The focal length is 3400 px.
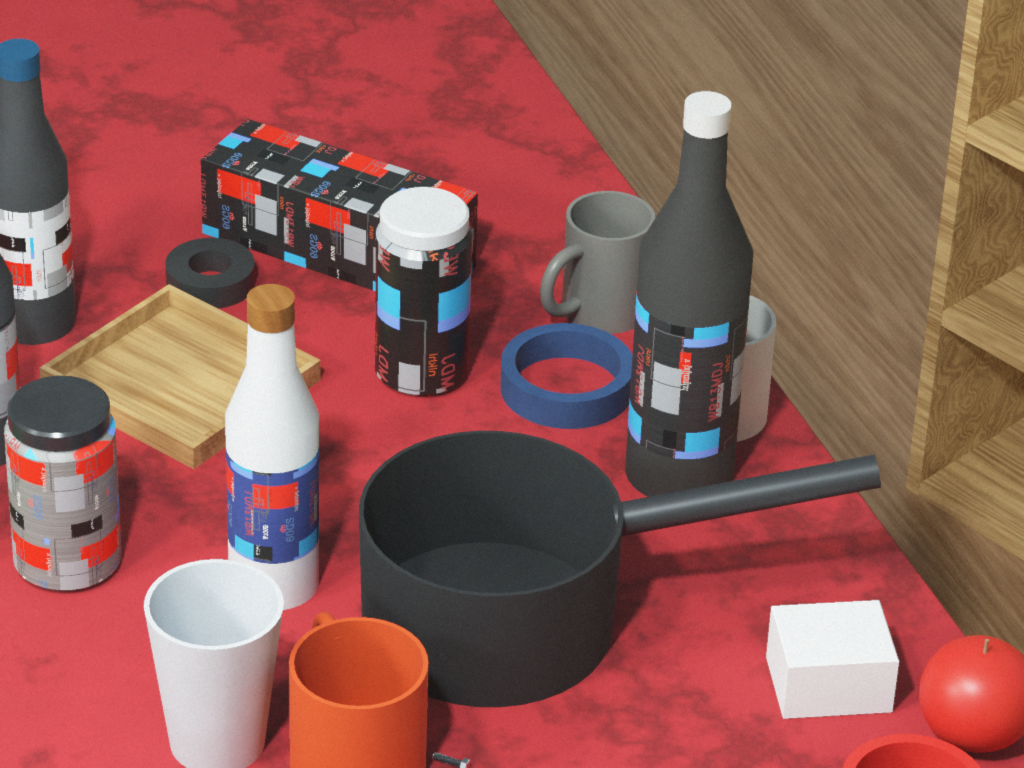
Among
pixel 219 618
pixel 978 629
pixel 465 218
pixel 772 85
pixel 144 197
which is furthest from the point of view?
pixel 772 85

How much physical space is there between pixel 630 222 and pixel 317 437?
0.42 m

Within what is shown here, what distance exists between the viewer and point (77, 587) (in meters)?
2.24

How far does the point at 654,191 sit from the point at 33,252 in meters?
1.56

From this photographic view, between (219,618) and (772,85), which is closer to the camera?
(219,618)

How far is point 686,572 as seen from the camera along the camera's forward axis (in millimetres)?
2288

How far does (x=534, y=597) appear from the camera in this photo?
2.12m

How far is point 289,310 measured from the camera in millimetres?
2124

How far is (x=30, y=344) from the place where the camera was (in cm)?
247.2

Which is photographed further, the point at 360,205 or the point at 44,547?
the point at 360,205

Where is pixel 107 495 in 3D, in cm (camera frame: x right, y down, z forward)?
(-26.4, 7.3, 221.8)

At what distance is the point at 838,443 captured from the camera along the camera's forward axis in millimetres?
3524

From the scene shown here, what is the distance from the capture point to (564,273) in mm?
2506

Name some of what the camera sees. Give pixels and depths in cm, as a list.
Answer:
- pot (526,541): 229.4 cm
- bottle (690,319): 225.3 cm

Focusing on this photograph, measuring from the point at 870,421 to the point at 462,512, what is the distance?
1.34 m

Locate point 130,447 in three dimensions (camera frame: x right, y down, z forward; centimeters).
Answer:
(-26.7, 4.4, 237.8)

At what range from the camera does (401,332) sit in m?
2.40

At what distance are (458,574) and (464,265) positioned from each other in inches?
9.33
